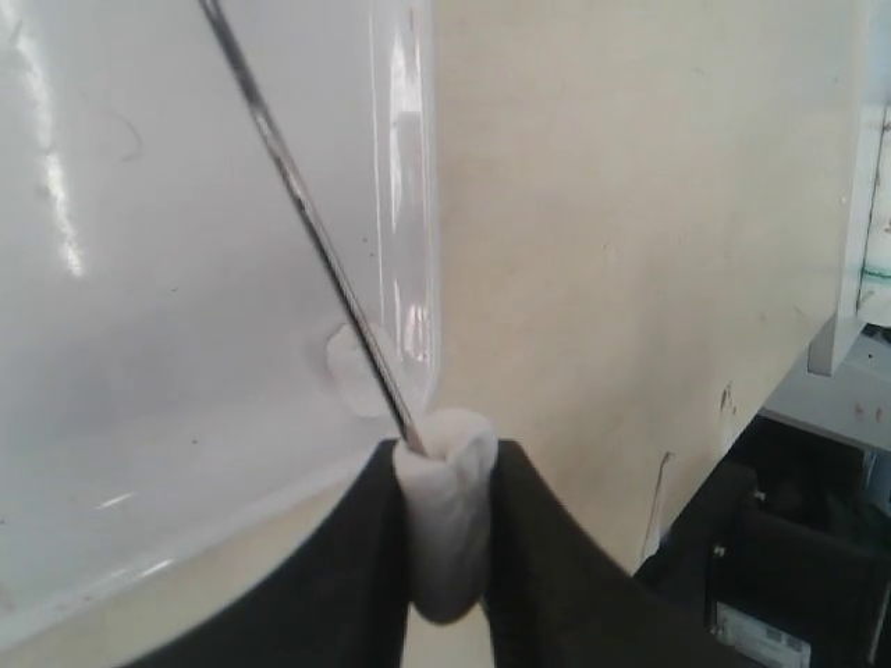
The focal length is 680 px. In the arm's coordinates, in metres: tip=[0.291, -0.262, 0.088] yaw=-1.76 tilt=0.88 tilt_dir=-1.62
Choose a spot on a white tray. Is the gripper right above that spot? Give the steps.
White tray: at (171, 407)
Where the gripper would land: (183, 374)
Offset right in the image ≈ -0.004 m
Offset up in the image ≈ -0.008 m
Image right, in the arm's axes = (cos(yaw), sin(yaw)) = (cos(-1.76), sin(-1.76)) = (-0.188, -0.982)
Image up, in the arm's axes = (-sin(yaw), cos(yaw)) = (0.982, -0.188)
Move = offset right × image right + offset up × image up = -0.004 × (-0.188, -0.982) + (-0.008) × (0.982, -0.188) = (-0.007, 0.005) m
New position = tip + move = (0.291, -0.262) + (-0.007, 0.005) = (0.284, -0.257) m
Distance to move = √((-0.007)² + 0.005²) = 0.009 m
Lined up (within 0.02 m)? 0.009 < 0.02, so yes
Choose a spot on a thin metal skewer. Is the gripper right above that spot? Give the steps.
Thin metal skewer: at (295, 187)
Where the gripper would land: (183, 374)
Offset right in the image ≈ 0.038 m
Offset up in the image ≈ 0.044 m
Image right, in the arm's axes = (cos(yaw), sin(yaw)) = (cos(-1.76), sin(-1.76)) = (-0.188, -0.982)
Image up, in the arm's axes = (-sin(yaw), cos(yaw)) = (0.982, -0.188)
Move = offset right × image right + offset up × image up = 0.038 × (-0.188, -0.982) + 0.044 × (0.982, -0.188) = (0.036, -0.046) m
New position = tip + move = (0.291, -0.262) + (0.036, -0.046) = (0.327, -0.308) m
Distance to move = √(0.036² + (-0.046)²) = 0.058 m
Lined up (within 0.02 m)? 0.058 ≥ 0.02, so no
